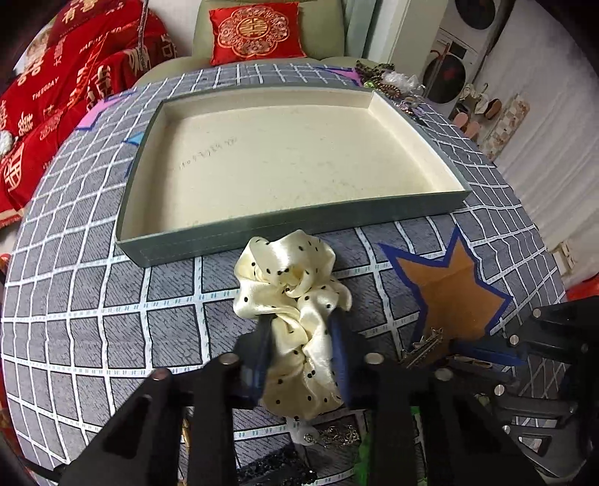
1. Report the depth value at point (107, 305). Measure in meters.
0.12
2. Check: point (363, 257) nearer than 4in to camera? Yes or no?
No.
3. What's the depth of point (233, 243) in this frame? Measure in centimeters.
14
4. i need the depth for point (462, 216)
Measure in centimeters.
20
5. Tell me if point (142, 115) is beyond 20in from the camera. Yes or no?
No.
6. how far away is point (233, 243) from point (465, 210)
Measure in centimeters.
24
